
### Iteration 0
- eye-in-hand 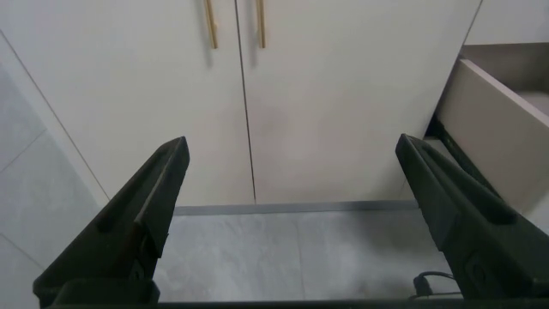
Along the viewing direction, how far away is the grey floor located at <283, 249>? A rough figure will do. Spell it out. Seventy-eight centimetres
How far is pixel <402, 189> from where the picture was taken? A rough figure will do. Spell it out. Seventy-five centimetres
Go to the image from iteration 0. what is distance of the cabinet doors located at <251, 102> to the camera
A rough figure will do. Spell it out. Fifty-six centimetres
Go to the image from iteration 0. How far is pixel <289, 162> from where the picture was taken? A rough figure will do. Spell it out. Sixty-eight centimetres

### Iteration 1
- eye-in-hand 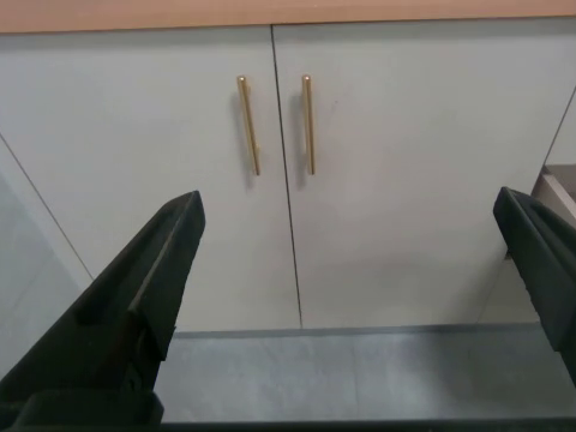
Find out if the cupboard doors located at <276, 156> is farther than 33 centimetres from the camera Yes
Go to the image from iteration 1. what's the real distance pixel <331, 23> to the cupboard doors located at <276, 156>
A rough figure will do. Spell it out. Twenty centimetres
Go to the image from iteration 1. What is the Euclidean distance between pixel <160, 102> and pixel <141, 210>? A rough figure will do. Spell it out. Twenty centimetres
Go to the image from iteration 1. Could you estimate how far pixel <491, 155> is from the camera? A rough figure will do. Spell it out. Fifty-six centimetres
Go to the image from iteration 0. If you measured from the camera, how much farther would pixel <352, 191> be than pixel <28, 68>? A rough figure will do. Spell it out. Twenty-seven centimetres
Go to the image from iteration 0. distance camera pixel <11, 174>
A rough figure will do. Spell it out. Forty-eight centimetres
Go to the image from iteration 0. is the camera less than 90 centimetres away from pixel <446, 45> Yes
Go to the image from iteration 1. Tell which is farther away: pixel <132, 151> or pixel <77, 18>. Pixel <132, 151>
